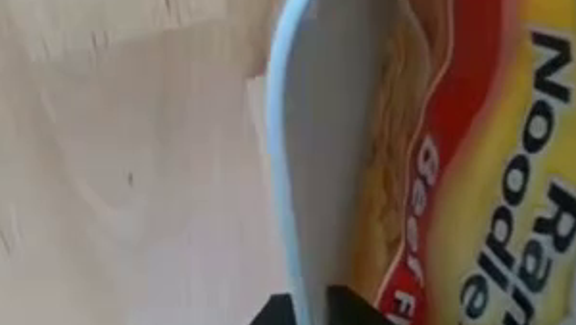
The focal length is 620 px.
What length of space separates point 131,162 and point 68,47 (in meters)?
0.03

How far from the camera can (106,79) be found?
5.50 inches

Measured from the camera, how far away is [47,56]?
0.447 ft

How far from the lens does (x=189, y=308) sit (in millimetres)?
161

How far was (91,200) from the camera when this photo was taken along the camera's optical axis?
148mm

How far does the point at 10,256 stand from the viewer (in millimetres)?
149

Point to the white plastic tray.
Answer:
[302, 147]

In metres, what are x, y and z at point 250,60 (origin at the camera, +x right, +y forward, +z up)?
(-0.009, 0.143, 0.023)

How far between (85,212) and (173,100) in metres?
0.04

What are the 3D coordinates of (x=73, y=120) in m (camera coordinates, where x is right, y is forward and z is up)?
(-0.049, 0.141, 0.010)

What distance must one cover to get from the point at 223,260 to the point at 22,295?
5.3 cm

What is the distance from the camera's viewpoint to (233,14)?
0.458ft

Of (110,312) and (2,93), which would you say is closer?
(2,93)

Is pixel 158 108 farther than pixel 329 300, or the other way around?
pixel 158 108

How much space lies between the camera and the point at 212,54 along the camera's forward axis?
142mm

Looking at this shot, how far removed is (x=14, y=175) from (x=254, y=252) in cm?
6.1

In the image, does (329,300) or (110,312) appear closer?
(329,300)

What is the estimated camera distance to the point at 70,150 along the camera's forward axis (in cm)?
14.3
